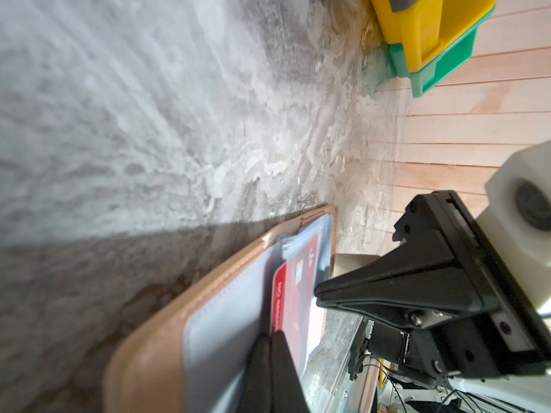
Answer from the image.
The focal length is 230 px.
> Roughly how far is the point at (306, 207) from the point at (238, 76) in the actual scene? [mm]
Around 79 millimetres, point to point.
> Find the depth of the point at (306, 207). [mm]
It's about 136 millimetres away.
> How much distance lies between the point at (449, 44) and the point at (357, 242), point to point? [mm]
The distance is about 201 millimetres.
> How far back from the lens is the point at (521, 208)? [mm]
It's 89 millimetres away.
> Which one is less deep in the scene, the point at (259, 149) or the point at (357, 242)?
The point at (259, 149), I think.
